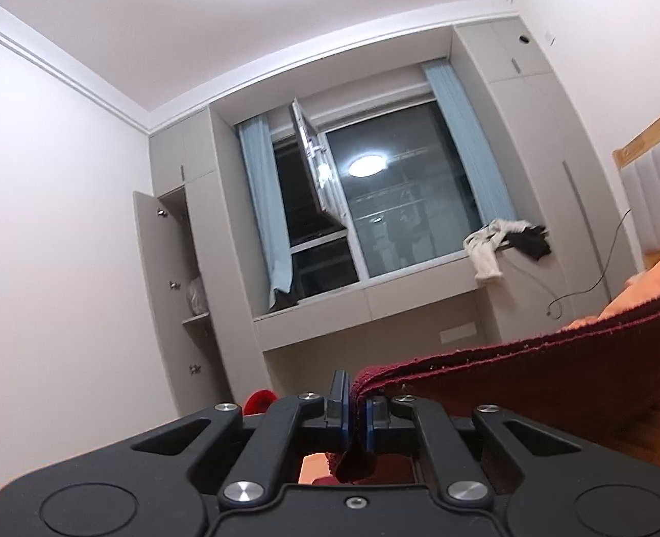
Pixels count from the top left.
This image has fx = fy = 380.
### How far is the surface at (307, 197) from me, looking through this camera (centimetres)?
307 cm

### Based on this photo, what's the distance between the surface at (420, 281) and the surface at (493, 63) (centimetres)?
166 cm

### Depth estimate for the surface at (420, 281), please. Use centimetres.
215 cm

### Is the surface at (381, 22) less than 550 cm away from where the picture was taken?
Yes

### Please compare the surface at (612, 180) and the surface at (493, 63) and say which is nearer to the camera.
The surface at (612, 180)

